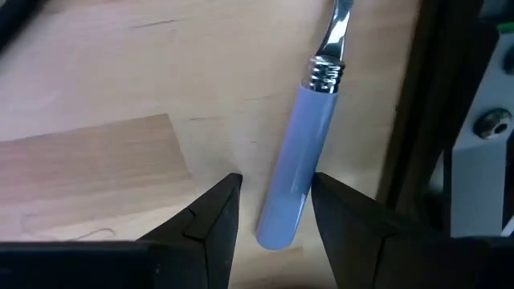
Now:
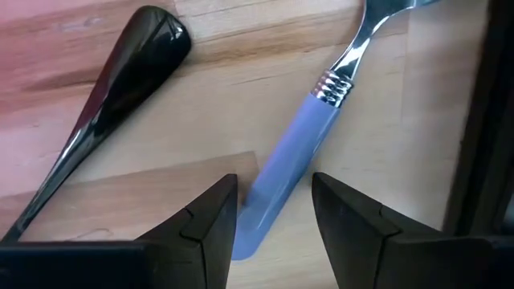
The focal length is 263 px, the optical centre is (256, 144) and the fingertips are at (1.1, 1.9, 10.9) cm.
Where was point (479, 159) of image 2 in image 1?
[412, 125]
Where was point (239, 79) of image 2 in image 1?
[138, 22]
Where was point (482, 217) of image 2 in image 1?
[410, 188]
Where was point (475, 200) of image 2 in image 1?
[405, 169]
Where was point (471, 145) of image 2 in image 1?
[404, 110]
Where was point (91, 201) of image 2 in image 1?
out of view
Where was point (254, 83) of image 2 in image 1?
[158, 28]
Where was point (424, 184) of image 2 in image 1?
[360, 153]
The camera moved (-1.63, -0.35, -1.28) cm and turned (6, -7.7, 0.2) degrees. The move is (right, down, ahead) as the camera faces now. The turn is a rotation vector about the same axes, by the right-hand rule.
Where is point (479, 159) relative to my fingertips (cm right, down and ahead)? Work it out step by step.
Match in image 1: (412, 125)
Lens distortion: small, but the shift is too small to rely on once the turn is undone
Depth by eye ≈ 9.7 cm
Right of the camera ≈ 8.4 cm
Down from the camera ≈ 0.6 cm
Offset = (right, down, depth) - fingertips = (8.4, 0.6, 9.7) - (1.1, 1.9, 10.9) = (7.3, -1.3, -1.2) cm
If I closed now, would that point be between the fingertips? no
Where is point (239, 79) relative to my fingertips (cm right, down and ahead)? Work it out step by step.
Match in image 1: (138, 22)
Lens distortion: small
With the camera's turn undone = (138, 22) rotated by (-6, 7.7, -0.2) degrees = (182, 59)
Disparity in x = 182 - 239 = -57 px
Pixels from centre = 182 - 256 = -74 px
Depth = (focal length × move right - pixels from centre × move ahead) / disparity = (263 × (-1.63) - (-74) × (-1.28)) / (-57) = (-428.69 - 94.72) / (-57) = -523.41 / (-57) = 9.2 cm
Right of the camera = (x - centre x) × depth / focal length = (239 - 256) × 9.2 / 263 = -0.6 cm
Down from the camera = (y - centre y) × depth / focal length = (79 - 144) × 9.2 / 263 = -2.3 cm
Offset = (right, down, depth) - fingertips = (-0.6, -2.3, 9.2) - (1.1, 1.9, 10.9) = (-1.7, -4.2, -1.7) cm
If I closed now, would that point be between the fingertips? no
